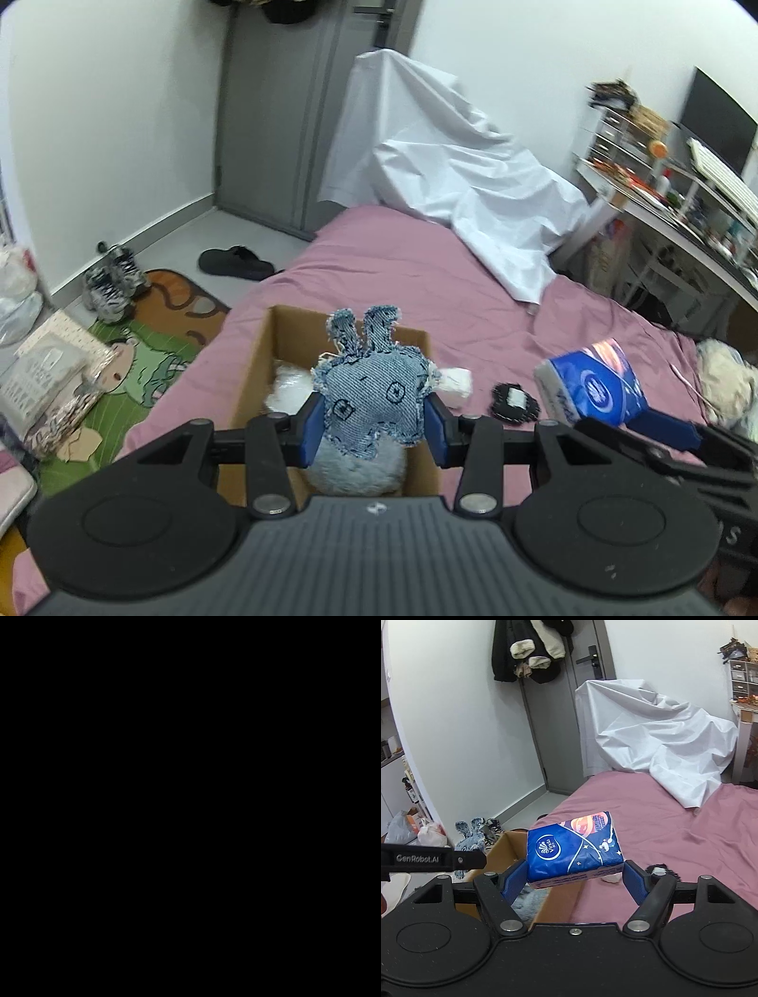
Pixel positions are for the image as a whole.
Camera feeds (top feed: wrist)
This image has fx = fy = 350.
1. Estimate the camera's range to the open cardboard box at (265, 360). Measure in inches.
12.5
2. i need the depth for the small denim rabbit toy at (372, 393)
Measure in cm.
14.8
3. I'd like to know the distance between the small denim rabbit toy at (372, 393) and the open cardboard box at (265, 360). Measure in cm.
19.7
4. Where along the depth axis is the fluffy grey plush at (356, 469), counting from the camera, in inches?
10.2
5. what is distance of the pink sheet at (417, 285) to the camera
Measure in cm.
54.8
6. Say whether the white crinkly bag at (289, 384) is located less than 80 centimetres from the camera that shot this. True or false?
True
